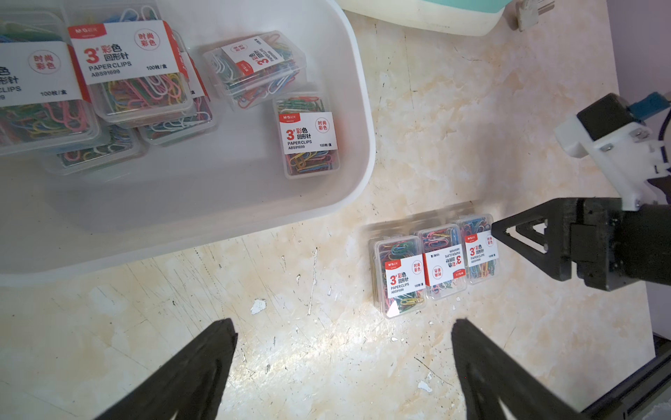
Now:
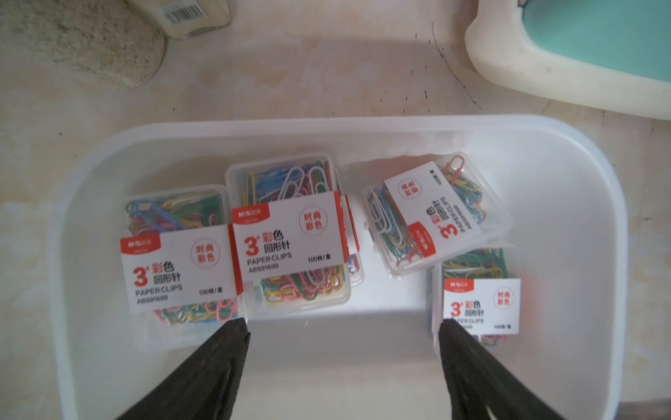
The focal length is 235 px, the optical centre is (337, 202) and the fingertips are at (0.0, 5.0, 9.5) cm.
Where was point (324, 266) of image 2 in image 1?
[162, 74]
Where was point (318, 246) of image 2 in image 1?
[155, 58]
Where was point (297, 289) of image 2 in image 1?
[144, 100]
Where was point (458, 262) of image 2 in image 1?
[288, 105]
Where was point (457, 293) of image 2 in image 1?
[289, 123]
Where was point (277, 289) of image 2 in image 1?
[125, 103]
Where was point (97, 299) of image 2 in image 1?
out of view
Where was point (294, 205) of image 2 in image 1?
[128, 27]
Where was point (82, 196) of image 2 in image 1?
out of view
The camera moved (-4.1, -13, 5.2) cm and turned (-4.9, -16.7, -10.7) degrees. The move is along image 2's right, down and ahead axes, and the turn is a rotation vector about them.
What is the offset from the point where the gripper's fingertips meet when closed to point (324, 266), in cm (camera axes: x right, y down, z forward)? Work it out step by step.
Match in image 1: (162, 74)
Lens distortion: small
Corrected for the turn = (162, 74) rotated by (4.9, 16.7, 10.7) degrees = (270, 45)
Parallax in y = 45 - 266 = -221 px
Pixels from centre = 45 - 202 = -157 px
Depth = (focal length * move down - pixels from centre * move ahead) / parallax = (235 * (-13) - (-157) * 5.2) / (-221) = (-3055 - (-816.4)) / (-221) = -2238.6 / (-221) = 10.1 cm
Right of the camera ~ -0.6 cm
Down from the camera ~ 2.6 cm
From the fingertips = (right, down, depth) - fingertips = (-0.6, 2.6, 10.1) - (0.0, 5.0, 9.5) = (-0.6, -2.4, 0.6) cm
If I closed now, would that point be between the fingertips? no
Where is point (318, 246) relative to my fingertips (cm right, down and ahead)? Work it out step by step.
Match in image 1: (155, 58)
Lens distortion: small
Corrected for the turn = (155, 58) rotated by (4.9, 16.7, 10.7) degrees = (266, 30)
Parallax in y = 30 - 246 = -216 px
Pixels from centre = 30 - 202 = -172 px
Depth = (focal length * move down - pixels from centre * move ahead) / parallax = (235 * (-13) - (-172) * 5.2) / (-216) = (-3055 - (-894.4)) / (-216) = -2160.6 / (-216) = 10.0 cm
Right of the camera ~ -0.8 cm
Down from the camera ~ 1.7 cm
From the fingertips = (right, down, depth) - fingertips = (-0.8, 1.7, 10.0) - (0.0, 5.0, 9.5) = (-0.8, -3.3, 0.5) cm
If I closed now, would that point be between the fingertips? no
